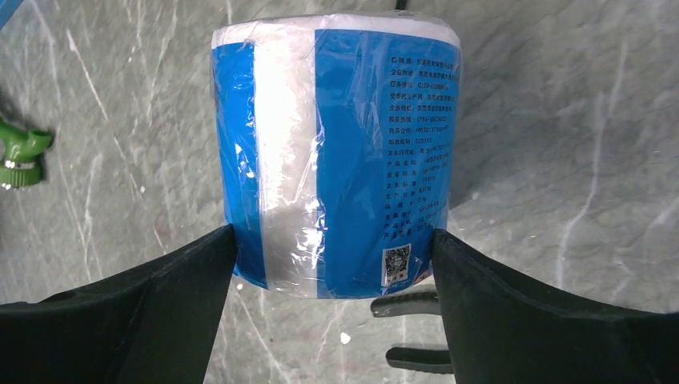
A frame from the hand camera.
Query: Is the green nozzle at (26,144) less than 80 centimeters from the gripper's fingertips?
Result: yes
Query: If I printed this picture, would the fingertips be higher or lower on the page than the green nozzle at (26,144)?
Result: lower
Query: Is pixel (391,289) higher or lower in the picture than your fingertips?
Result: lower
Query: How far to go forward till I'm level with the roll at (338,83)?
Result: about 0.5 inches
